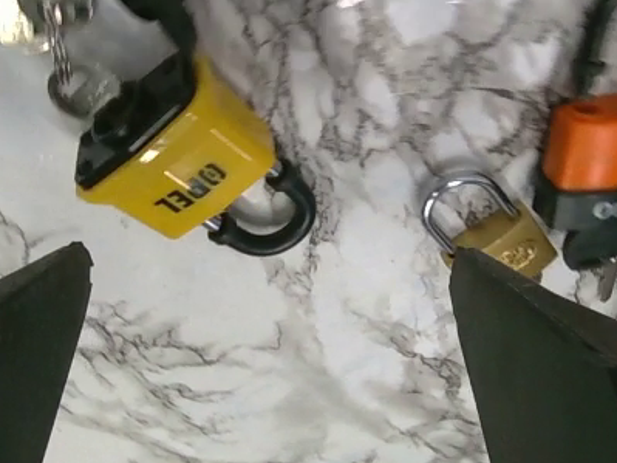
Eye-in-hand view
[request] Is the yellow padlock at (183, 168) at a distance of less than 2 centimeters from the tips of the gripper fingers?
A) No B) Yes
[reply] A) No
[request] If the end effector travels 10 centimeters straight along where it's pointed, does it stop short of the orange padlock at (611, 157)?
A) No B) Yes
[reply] A) No
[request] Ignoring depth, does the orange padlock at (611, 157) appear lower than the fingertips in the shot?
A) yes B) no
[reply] B) no
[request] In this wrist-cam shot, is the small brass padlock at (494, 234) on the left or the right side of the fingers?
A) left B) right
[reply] B) right
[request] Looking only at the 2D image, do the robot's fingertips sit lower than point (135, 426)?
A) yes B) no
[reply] B) no
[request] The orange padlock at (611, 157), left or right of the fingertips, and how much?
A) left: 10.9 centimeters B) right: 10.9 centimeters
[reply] B) right: 10.9 centimeters
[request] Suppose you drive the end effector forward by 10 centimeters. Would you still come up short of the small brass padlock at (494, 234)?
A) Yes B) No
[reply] B) No
